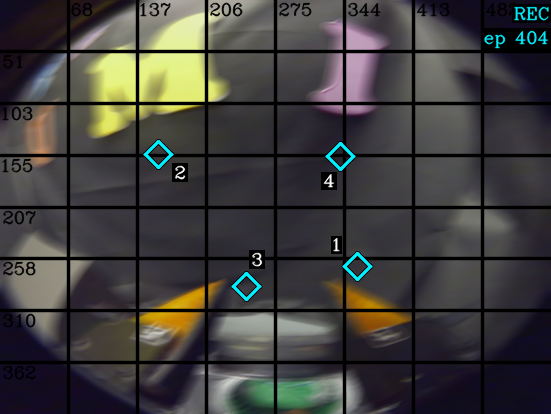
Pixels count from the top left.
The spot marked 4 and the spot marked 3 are 62 cm apart.
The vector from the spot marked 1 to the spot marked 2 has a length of 71 cm.
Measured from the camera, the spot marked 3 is 70 cm away.
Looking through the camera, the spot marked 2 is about 38 cm away.
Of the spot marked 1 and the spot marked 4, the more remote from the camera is the spot marked 1.
